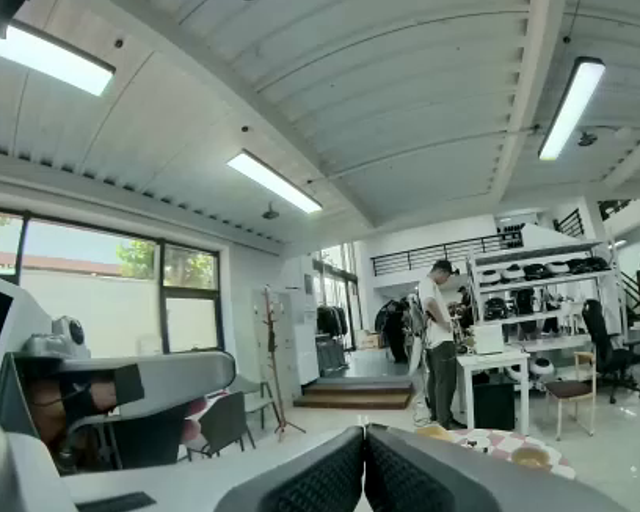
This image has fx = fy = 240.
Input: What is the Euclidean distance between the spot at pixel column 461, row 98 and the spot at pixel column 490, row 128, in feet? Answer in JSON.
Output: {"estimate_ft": 2}
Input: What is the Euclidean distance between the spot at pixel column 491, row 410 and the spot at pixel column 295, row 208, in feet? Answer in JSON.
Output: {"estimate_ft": 11}
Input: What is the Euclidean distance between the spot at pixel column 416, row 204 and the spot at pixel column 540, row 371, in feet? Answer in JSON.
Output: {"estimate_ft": 10}
